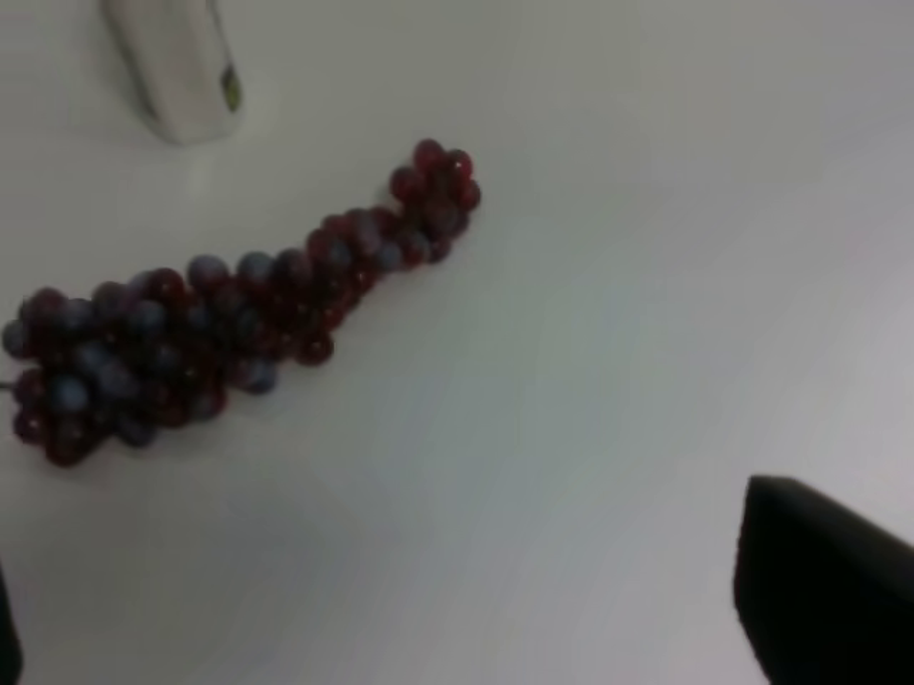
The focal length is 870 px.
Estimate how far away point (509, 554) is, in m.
0.397
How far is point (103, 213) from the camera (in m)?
0.485
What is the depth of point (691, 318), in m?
0.463
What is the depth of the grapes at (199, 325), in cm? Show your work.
Real size ≈ 23.9 cm
Opposite edges: (16, 397), (469, 221)
Apparent size = √((469 - 16)² + (397 - 221)²) = 486 px
Distance from the camera = focal length × real size / apparent size = 870 × 23.9 / 486 = 42.8 cm
